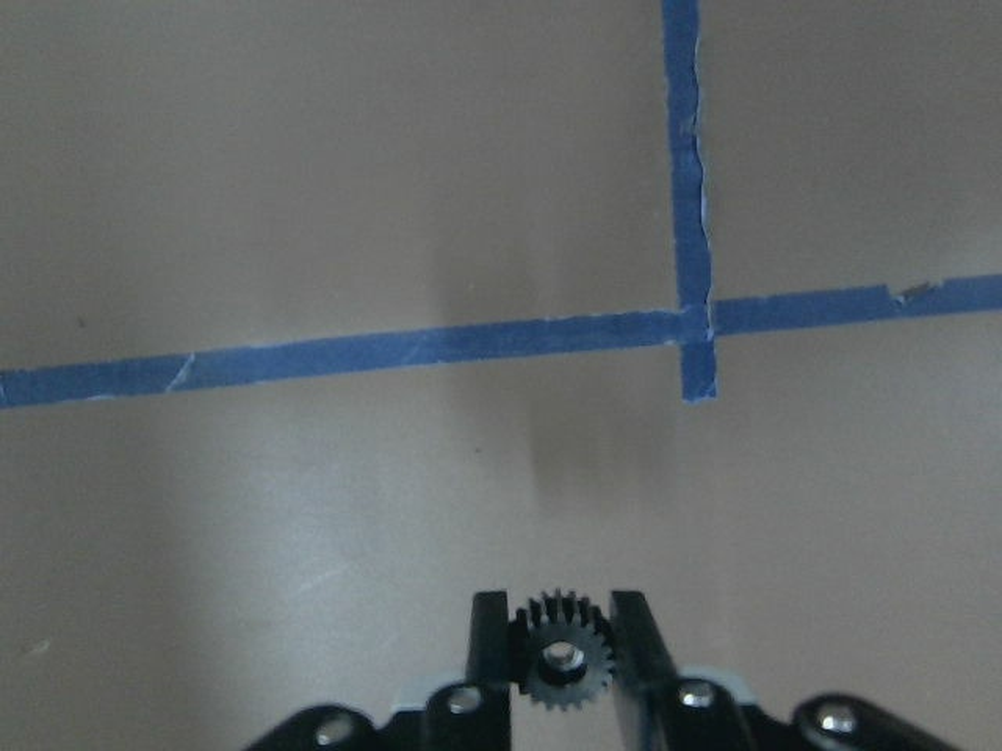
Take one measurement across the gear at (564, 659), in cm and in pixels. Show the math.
Real size ≈ 2.2 cm
Edges: (560, 590), (567, 705)
Size in the image = sqrt((567 - 560)^2 + (705 - 590)^2) = 115 px
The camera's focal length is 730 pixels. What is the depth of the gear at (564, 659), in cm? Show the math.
Depth = focal length * real size / size in the image = 730 * 2.2 / 115 = 14.0 cm
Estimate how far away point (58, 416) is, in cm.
19.4
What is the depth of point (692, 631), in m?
0.212
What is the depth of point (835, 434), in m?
0.207
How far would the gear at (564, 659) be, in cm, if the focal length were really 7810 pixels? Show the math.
Depth = focal length * real size / size in the image = 7810 * 2.2 / 115 = 149.4 cm
